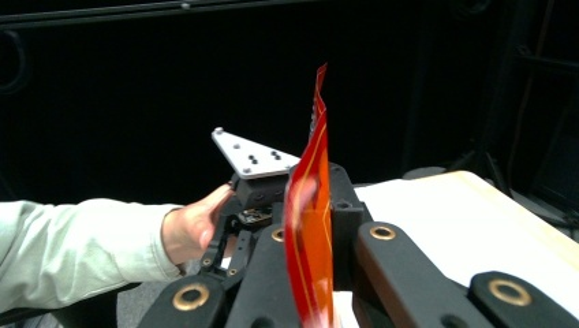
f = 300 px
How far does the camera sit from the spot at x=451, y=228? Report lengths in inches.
around 19.7 inches
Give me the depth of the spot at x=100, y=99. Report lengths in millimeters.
around 1058 millimeters
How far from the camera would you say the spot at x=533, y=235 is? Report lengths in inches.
around 19.0 inches
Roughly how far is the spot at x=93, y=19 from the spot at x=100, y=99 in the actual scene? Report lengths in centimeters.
around 26.2 centimeters
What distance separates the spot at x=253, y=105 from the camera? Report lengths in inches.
around 48.0 inches
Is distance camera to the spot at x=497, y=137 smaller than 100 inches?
yep
